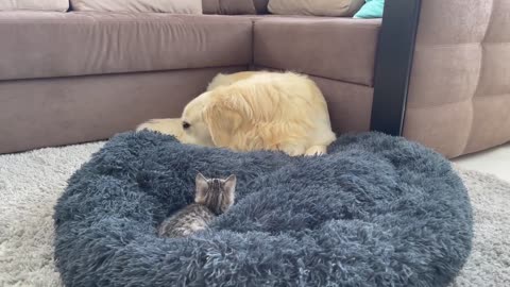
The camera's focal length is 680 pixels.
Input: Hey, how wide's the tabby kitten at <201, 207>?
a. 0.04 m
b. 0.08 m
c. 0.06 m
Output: b
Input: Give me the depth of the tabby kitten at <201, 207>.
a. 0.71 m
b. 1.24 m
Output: b
